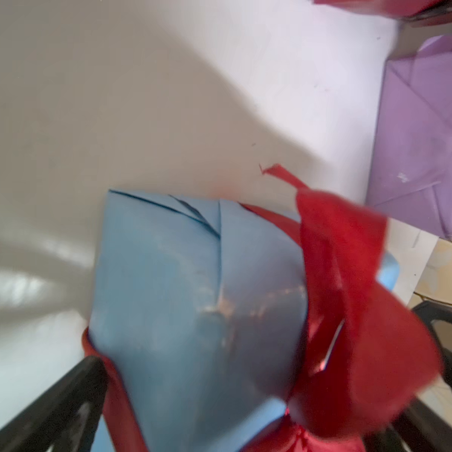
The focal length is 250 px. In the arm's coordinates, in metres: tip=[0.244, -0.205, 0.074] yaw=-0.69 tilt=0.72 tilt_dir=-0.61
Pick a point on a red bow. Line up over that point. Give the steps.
Red bow: pixel (371, 352)
Spot straight below the gripper: (157, 290)
Offset right in the picture ≈ 0.021 m
Offset up in the picture ≈ 0.025 m, ignoring height (the point only appears below the landing spot because of the viewpoint)
Picture right, in the arm's axes = (cos(yaw), sin(yaw)) = (cos(-0.69), sin(-0.69)) = (0.771, -0.637)
Picture up, in the arm's axes = (-sin(yaw), cos(yaw)) = (0.637, 0.771)
Move = offset right * picture right + offset up * picture up = 0.021 * (0.771, -0.637) + 0.025 * (0.637, 0.771) = (0.032, 0.006) m
New position = tip + move = (0.244, -0.205) + (0.032, 0.006) = (0.276, -0.199) m
Distance to move = sqrt(0.032^2 + 0.006^2) = 0.033 m
Already lined up (within 0.02 m)? 0.033 >= 0.02, so no
